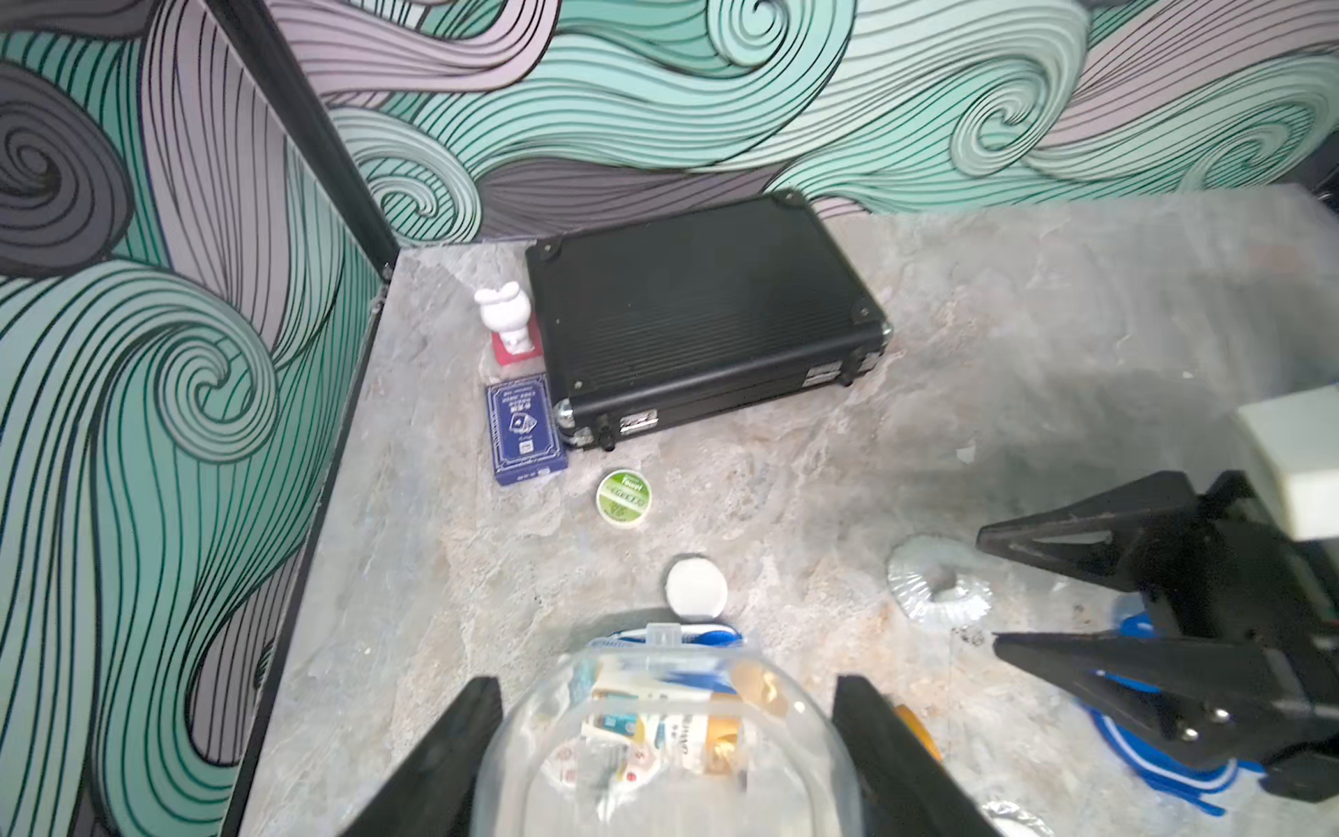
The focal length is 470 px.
Query: Is the green round packet at [625, 489] small enough across to fit a 2 cm opening? Answer yes or no.
Result: No.
Query: From the camera, how far is the green round packet at [625, 489]?
Result: The depth of the green round packet at [625, 489] is 39.5 cm.
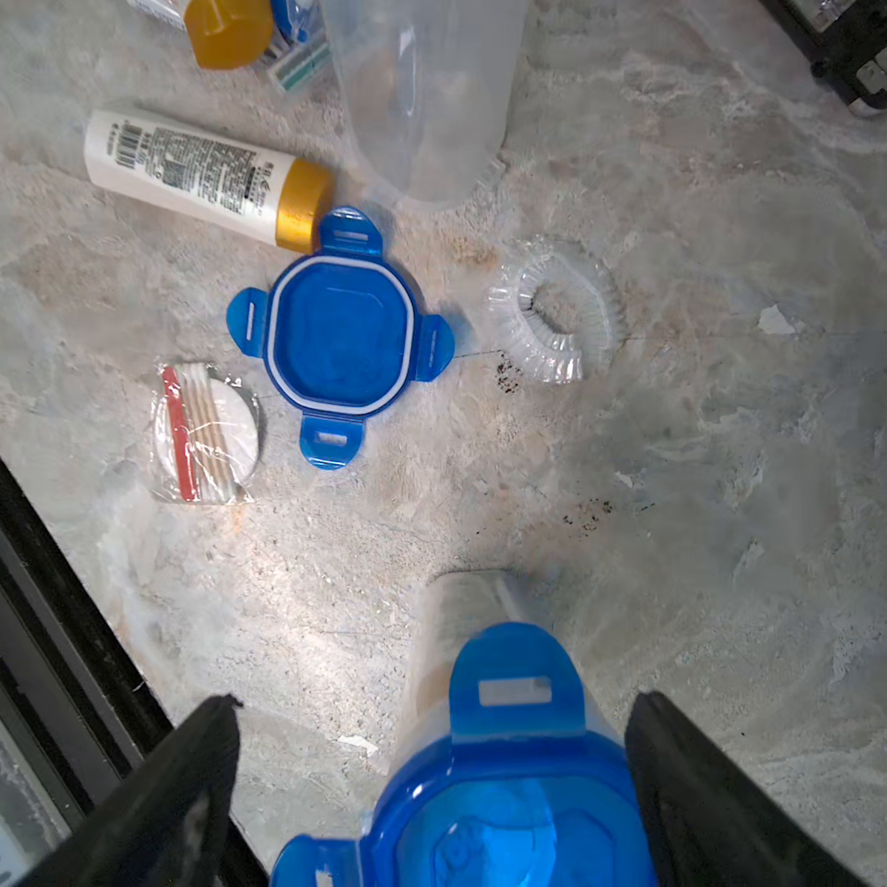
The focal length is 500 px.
Query: From the camera, how far is the white bottle at [230, 182]?
Result: The depth of the white bottle at [230, 182] is 25.3 cm.
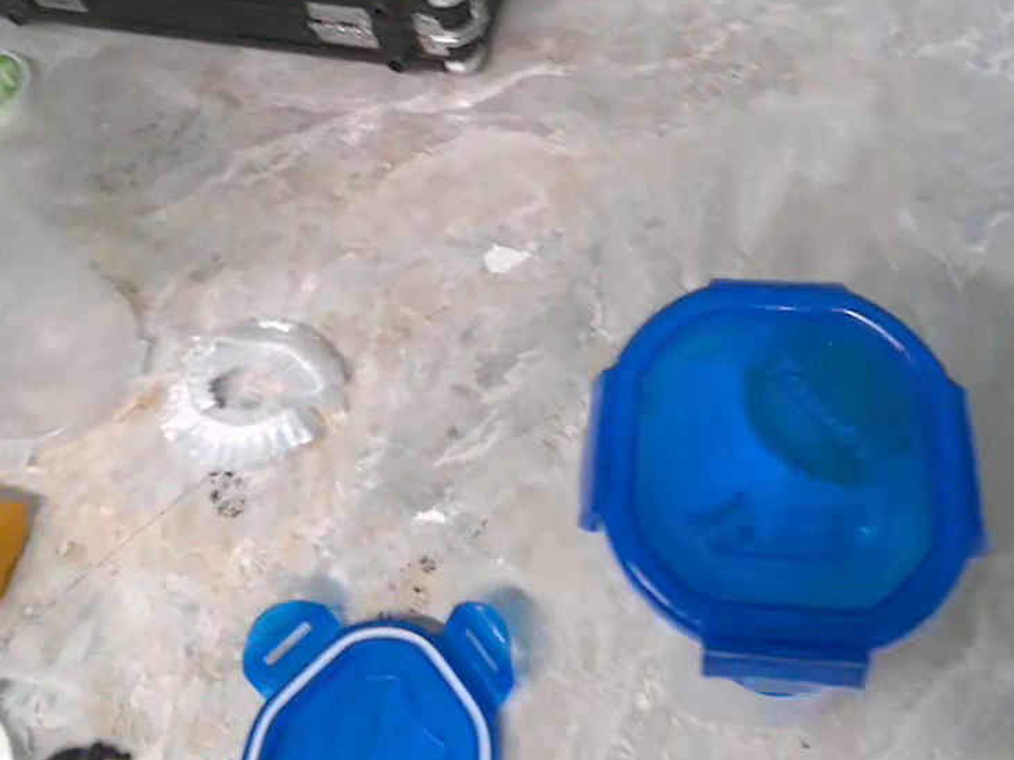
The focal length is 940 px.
Query: From the camera, how far is the blue lid at [777, 504]?
Result: The depth of the blue lid at [777, 504] is 20.9 cm.
